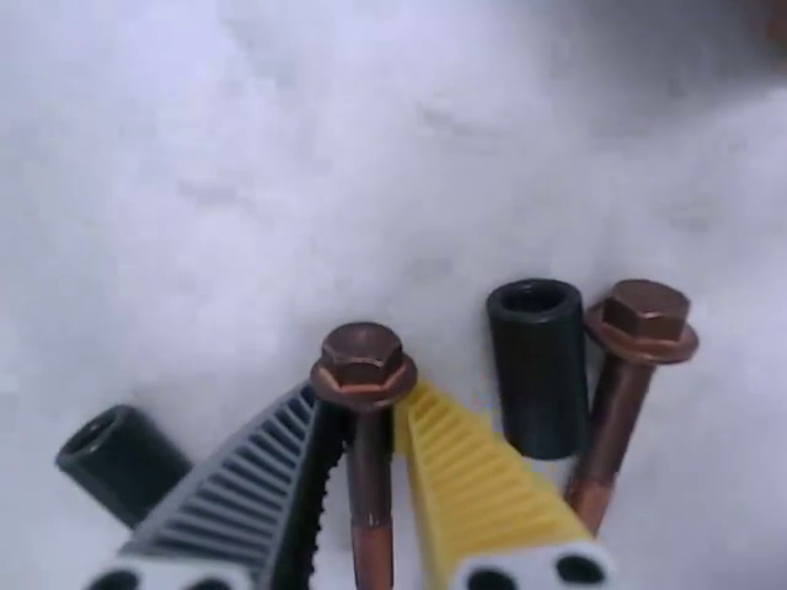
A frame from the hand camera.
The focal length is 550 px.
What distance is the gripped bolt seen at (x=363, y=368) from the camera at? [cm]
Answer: 9.8cm
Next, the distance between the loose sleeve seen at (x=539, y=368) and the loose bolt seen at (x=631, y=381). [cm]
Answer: 2.2cm
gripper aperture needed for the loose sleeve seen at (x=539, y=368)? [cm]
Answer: 1.7cm
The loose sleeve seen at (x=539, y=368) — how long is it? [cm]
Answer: 3.8cm
